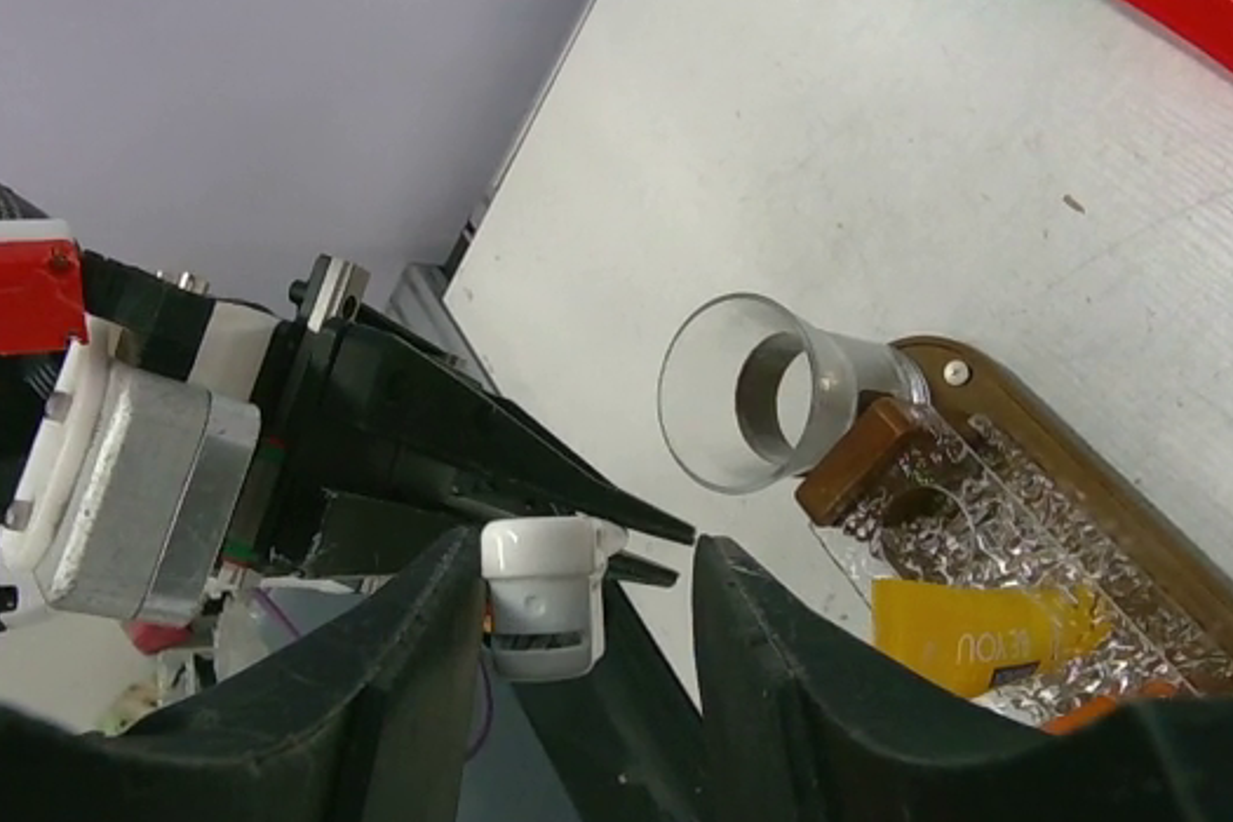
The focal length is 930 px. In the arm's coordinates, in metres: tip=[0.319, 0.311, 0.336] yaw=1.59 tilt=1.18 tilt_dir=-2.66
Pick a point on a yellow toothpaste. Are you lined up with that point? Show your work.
Yellow toothpaste: at (971, 639)
Spot straight below the gripper: (1175, 542)
Gap right in the picture ≈ -0.026 m
Gap up in the picture ≈ -0.031 m
Picture right, in the arm's axes = (cos(yaw), sin(yaw)) = (cos(1.59), sin(1.59)) = (-0.019, 1.000)
Picture up, in the arm's axes = (-sin(yaw), cos(yaw)) = (-1.000, -0.019)
Move = gap right × picture right + gap up × picture up = -0.026 × (-0.019, 1.000) + (-0.031) × (-1.000, -0.019) = (0.031, -0.025) m
Target = tip + move = (0.319, 0.311) + (0.031, -0.025) = (0.350, 0.286) m
Distance to move = √(0.031² + (-0.025)²) = 0.040 m
Lined up (within 0.02 m)? 0.040 ≥ 0.02, so no
